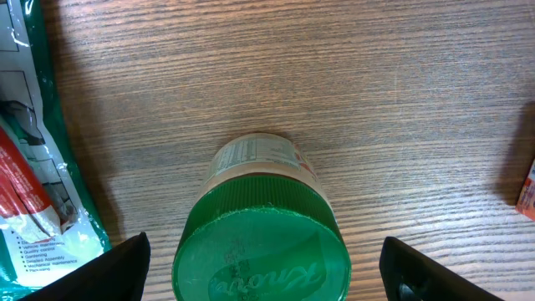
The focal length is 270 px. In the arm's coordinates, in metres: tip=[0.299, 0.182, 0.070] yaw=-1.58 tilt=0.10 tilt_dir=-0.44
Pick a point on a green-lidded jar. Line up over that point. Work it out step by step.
Green-lidded jar: pixel (261, 242)
Going straight down, the gripper lands at: (264, 249)
Error right in the picture ~ -0.001 m
Error up in the picture ~ 0.005 m
Picture right, in the arm's axes = (cos(yaw), sin(yaw)) = (cos(-1.58), sin(-1.58)) = (-0.009, -1.000)
Picture up, in the arm's axes = (-sin(yaw), cos(yaw)) = (1.000, -0.009)
Move = error right * picture right + error up * picture up = -0.001 * (-0.009, -1.000) + 0.005 * (1.000, -0.009) = (0.005, 0.001) m
New position = tip + move = (0.299, 0.182) + (0.005, 0.001) = (0.304, 0.183) m
Distance to move = sqrt(0.005**2 + 0.001**2) = 0.005 m
Lined up before the move (within 0.02 m)? 0.005 < 0.02, so yes
